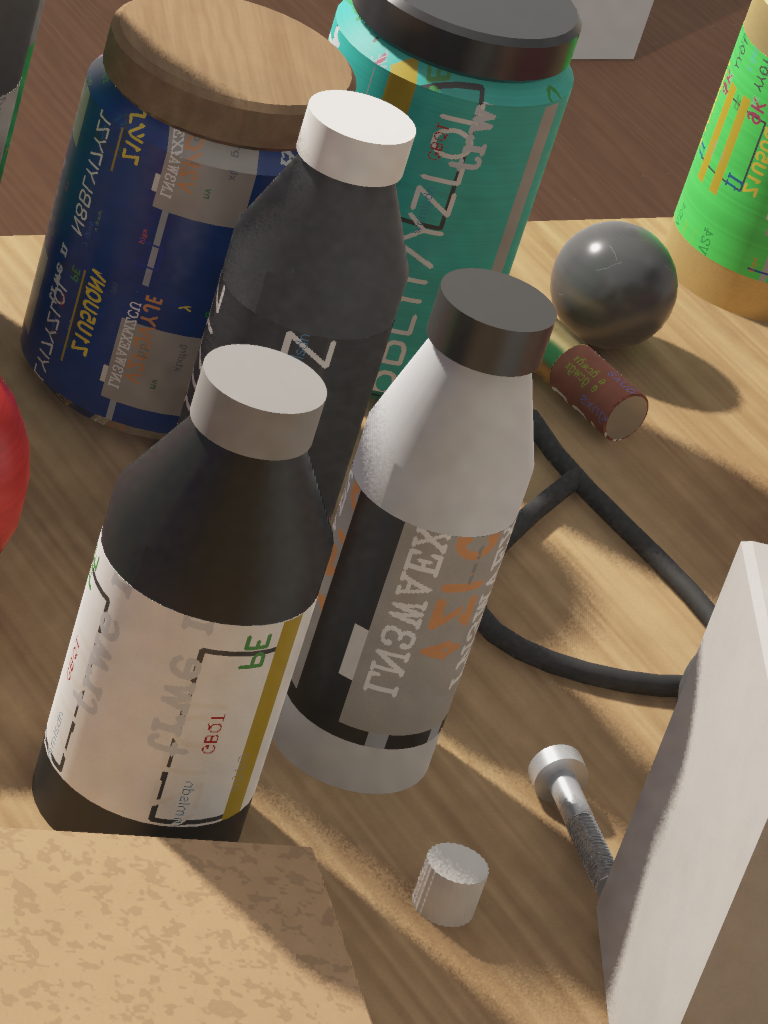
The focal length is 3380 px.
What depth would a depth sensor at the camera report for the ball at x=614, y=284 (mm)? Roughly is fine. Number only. 1111
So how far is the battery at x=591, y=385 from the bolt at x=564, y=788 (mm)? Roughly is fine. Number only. 220
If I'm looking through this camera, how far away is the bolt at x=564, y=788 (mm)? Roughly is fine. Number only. 896
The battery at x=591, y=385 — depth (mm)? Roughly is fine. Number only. 1083
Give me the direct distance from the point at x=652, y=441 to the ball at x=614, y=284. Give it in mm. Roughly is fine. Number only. 56
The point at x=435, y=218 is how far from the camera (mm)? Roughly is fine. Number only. 1027
